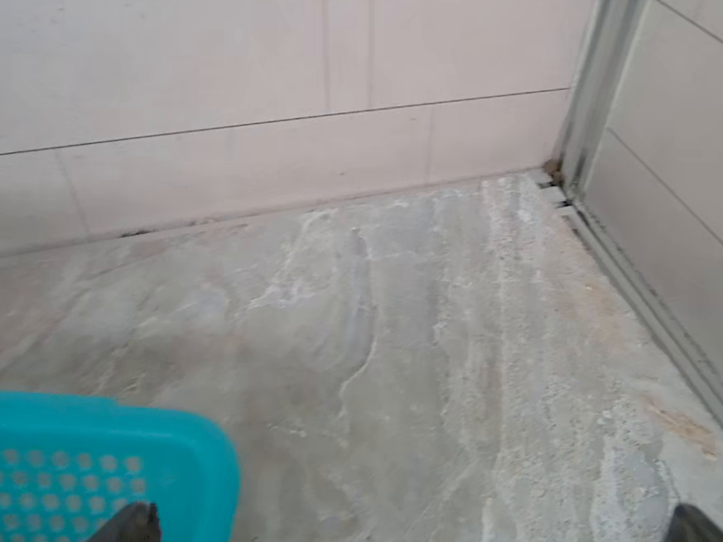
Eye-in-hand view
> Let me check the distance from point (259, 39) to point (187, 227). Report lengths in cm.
Looks like 17.1cm.
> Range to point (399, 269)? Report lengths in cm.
The depth is 45.3cm.
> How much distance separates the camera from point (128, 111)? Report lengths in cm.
The camera is 43.2cm from point (128, 111).
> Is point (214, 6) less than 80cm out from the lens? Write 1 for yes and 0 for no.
1
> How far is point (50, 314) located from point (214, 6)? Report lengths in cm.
About 23.9cm, straight-line.
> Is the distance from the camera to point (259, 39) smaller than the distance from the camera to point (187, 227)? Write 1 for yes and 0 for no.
1
